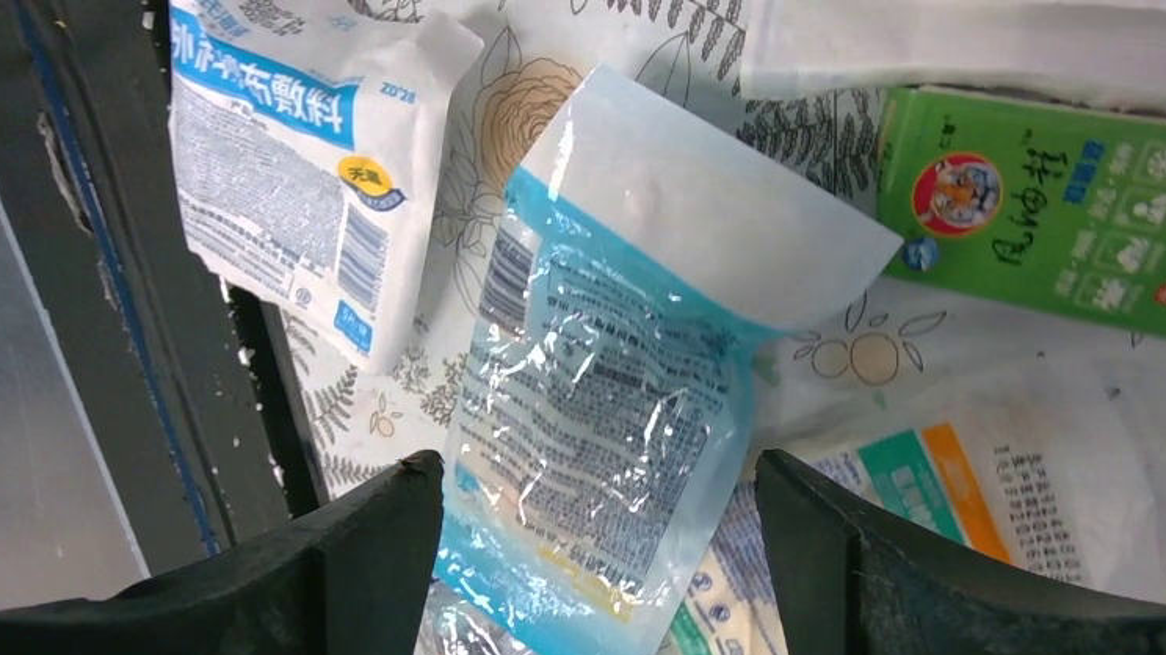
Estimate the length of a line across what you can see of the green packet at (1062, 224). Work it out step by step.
Actual span ~ 3.5 cm
Endpoints: (1050, 312), (1078, 110)
Apparent span = sqrt((1078 - 1050)**2 + (312 - 110)**2) = 204 px
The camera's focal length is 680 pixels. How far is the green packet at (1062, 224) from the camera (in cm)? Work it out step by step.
Distance = focal length * actual span / apparent span = 680 * 3.5 / 204 = 11.7 cm
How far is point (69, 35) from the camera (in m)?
0.23
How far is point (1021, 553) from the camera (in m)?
0.16
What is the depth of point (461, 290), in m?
0.20
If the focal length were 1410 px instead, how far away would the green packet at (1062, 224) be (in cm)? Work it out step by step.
Distance = focal length * actual span / apparent span = 1410 * 3.5 / 204 = 24.2 cm
